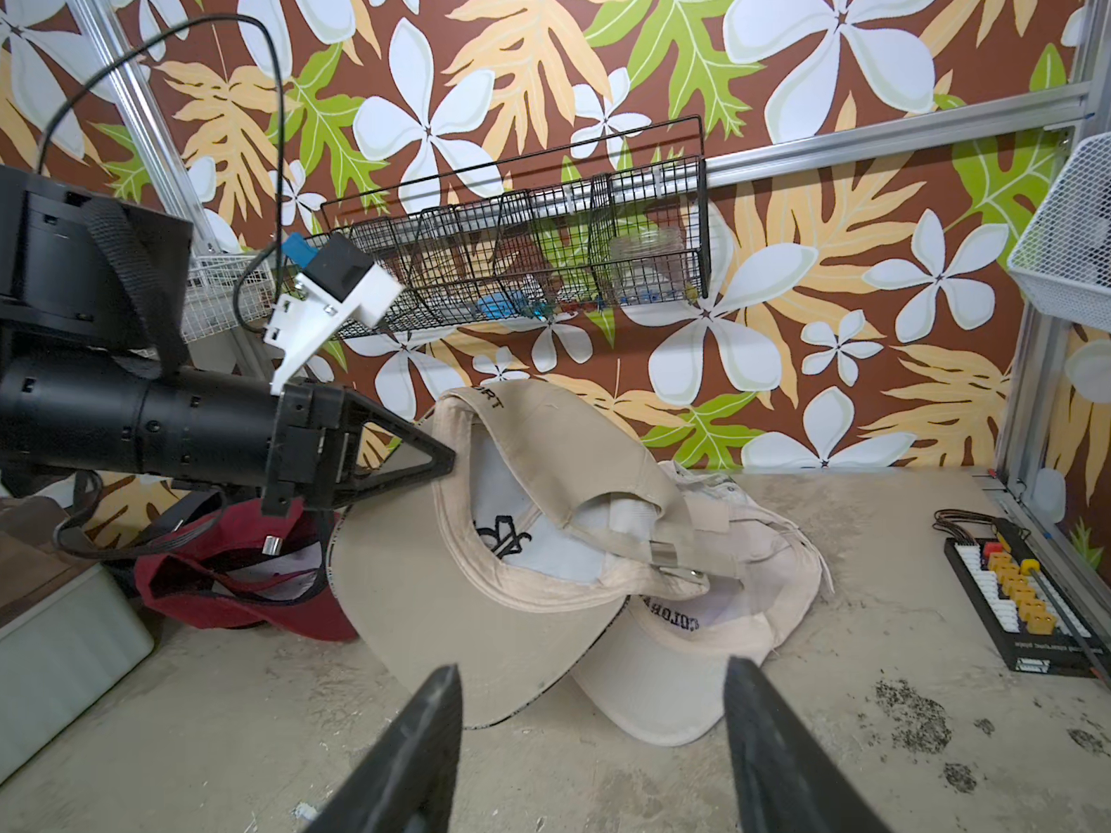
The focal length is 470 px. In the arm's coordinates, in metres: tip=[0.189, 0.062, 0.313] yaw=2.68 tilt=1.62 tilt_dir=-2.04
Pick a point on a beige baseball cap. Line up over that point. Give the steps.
Beige baseball cap: at (443, 585)
Spot straight below the gripper: below the image
Gap right in the image ≈ -0.124 m
Gap up in the image ≈ 0.184 m
Image right, in the arm's axes = (cos(yaw), sin(yaw)) = (cos(2.68), sin(2.68)) = (-0.895, 0.445)
Image up, in the arm's axes = (-sin(yaw), cos(yaw)) = (-0.445, -0.895)
Move = gap right × image right + gap up × image up = -0.124 × (-0.895, 0.445) + 0.184 × (-0.445, -0.895) = (0.029, -0.220) m
Target = tip + move = (0.189, 0.062) + (0.029, -0.220) = (0.218, -0.158) m
Distance to move = √(0.029² + (-0.220)²) = 0.222 m
Lined up before moving (within 0.02 m)? 0.222 ≥ 0.02, so no
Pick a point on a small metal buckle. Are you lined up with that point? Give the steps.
Small metal buckle: at (677, 571)
Spot straight below the gripper: below the image
Gap right in the image ≈ 0.034 m
Gap up in the image ≈ 0.203 m
Image right, in the arm's axes = (cos(yaw), sin(yaw)) = (cos(2.68), sin(2.68)) = (-0.895, 0.445)
Image up, in the arm's axes = (-sin(yaw), cos(yaw)) = (-0.445, -0.895)
Move = gap right × image right + gap up × image up = 0.034 × (-0.895, 0.445) + 0.203 × (-0.445, -0.895) = (-0.121, -0.167) m
Target = tip + move = (0.189, 0.062) + (-0.121, -0.167) = (0.068, -0.105) m
Distance to move = √((-0.121)² + (-0.167)²) = 0.206 m
Lined up (within 0.02 m)? 0.206 ≥ 0.02, so no
